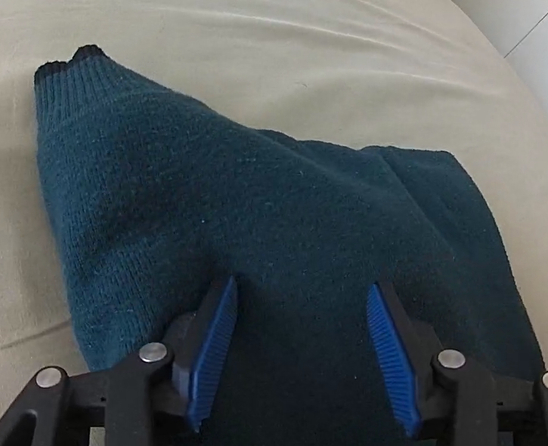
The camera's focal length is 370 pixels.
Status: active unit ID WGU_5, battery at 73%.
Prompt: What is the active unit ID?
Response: The active unit ID is WGU_5.

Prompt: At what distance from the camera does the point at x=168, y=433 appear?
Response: That's 2.7 inches.

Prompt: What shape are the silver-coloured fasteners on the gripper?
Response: Round

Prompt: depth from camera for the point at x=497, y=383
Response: Around 2.6 inches.

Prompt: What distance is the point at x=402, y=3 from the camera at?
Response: Somewhere near 21.1 inches.

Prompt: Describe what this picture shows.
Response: A black gripper with blue ridged pads is held over a dark teal knitted garment lying on a beige cloth surface.

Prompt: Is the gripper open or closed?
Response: The gripper is open, with a gap between its two fingers.

